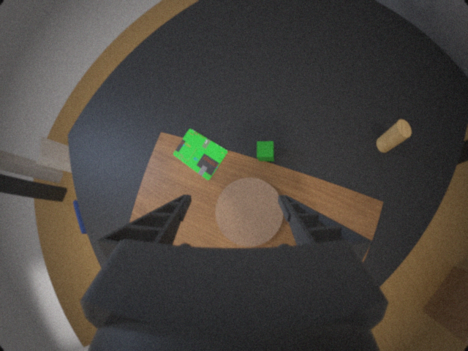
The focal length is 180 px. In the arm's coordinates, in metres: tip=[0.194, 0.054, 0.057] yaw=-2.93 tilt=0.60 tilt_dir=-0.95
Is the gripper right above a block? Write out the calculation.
Block: at (265, 151)
Going straight down, the gripper lands at: (257, 203)
Offset right in the image ≈ 0.014 m
Offset up in the image ≈ 0.067 m
Image right, in the arm's axes = (cos(yaw), sin(yaw)) = (cos(-2.93), sin(-2.93)) = (-0.978, -0.210)
Image up, in the arm's axes = (-sin(yaw), cos(yaw)) = (0.210, -0.978)
Move = offset right · image right + offset up · image up = 0.014 · (-0.978, -0.210) + 0.067 · (0.210, -0.978) = (0.000, -0.068) m
New position = tip + move = (0.194, 0.054) + (0.000, -0.068) = (0.194, -0.014) m
Distance to move = √(0.000² + (-0.068)²) = 0.068 m
Lined up (within 0.02 m)? 0.068 ≥ 0.02, so no
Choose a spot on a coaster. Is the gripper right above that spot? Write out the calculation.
Coaster: at (248, 212)
Going straight down, the gripper lands at: (257, 203)
Offset right in the image ≈ -0.013 m
Offset up in the image ≈ -0.012 m
Image right, in the arm's axes = (cos(yaw), sin(yaw)) = (cos(-2.93), sin(-2.93)) = (-0.978, -0.210)
Image up, in the arm's axes = (-sin(yaw), cos(yaw)) = (0.210, -0.978)
Move = offset right · image right + offset up · image up = -0.013 · (-0.978, -0.210) + (-0.012) · (0.210, -0.978) = (0.010, 0.014) m
New position = tip + move = (0.194, 0.054) + (0.010, 0.014) = (0.204, 0.068) m
Distance to move = √(0.010² + 0.014²) = 0.017 m
Lined up (within 0.02 m)? 0.017 < 0.02, so yes
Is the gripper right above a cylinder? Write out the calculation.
Cylinder: at (394, 136)
Going straight down, the gripper lands at: (257, 203)
Offset right in the image ≈ 0.192 m
Offset up in the image ≈ 0.073 m
Image right, in the arm's axes = (cos(yaw), sin(yaw)) = (cos(-2.93), sin(-2.93)) = (-0.978, -0.210)
Image up, in the arm's axes = (-sin(yaw), cos(yaw)) = (0.210, -0.978)
Move = offset right · image right + offset up · image up = 0.192 · (-0.978, -0.210) + 0.073 · (0.210, -0.978) = (-0.172, -0.112) m
New position = tip + move = (0.194, 0.054) + (-0.172, -0.112) = (0.022, -0.058) m
Distance to move = √((-0.172)² + (-0.112)²) = 0.205 m
Lined up (within 0.02 m)? 0.205 ≥ 0.02, so no
